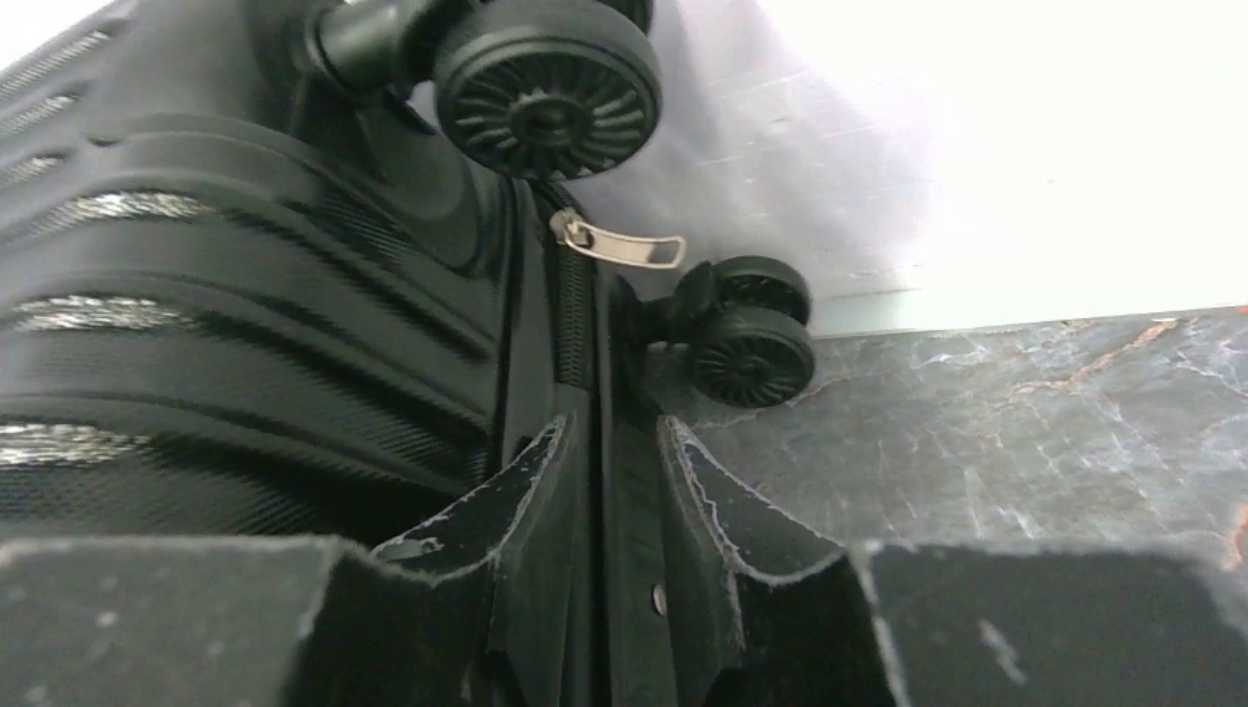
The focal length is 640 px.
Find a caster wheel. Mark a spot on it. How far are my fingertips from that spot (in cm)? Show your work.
Where the fingertips would meet: pixel (614, 427), depth ≈ 15.0 cm
Caster wheel: pixel (751, 354), depth ≈ 25.1 cm
Ahead = object depth - fingertip depth = 25.1 - 15.0 = 10.1 cm
Right of the fingertips ≈ 5.3 cm
Down from the fingertips ≈ -1.7 cm
Distance = √(ahead² + right² + down²) = √(10.1² + 5.3² + (-1.7)²) = 11.5 cm
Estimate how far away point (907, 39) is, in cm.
17.6
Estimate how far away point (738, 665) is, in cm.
5.7
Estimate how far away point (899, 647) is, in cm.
3.1
